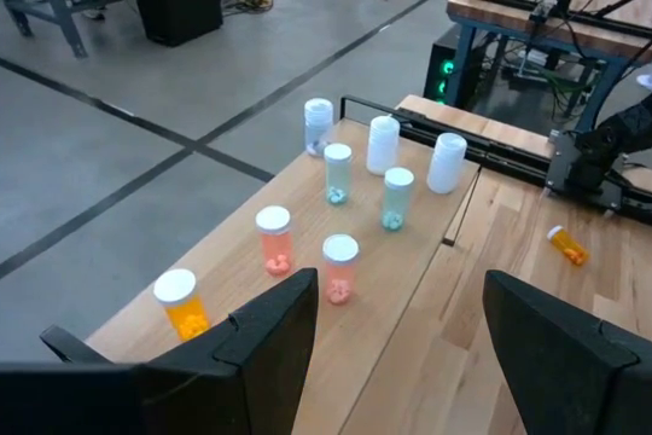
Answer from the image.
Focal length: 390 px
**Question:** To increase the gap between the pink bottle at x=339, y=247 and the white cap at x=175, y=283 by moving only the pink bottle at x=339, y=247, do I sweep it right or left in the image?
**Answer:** Right

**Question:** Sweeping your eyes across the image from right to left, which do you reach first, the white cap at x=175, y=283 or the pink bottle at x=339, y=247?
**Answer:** The pink bottle

